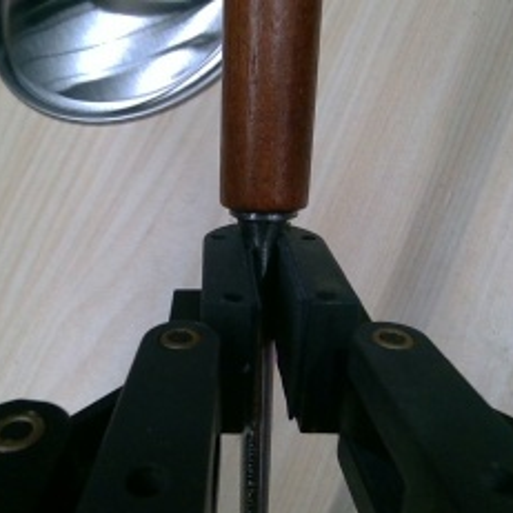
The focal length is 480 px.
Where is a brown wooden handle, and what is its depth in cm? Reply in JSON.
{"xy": [269, 27], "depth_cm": 8.9}
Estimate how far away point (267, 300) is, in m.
0.101
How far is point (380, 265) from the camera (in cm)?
18.4
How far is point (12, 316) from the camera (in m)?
0.206
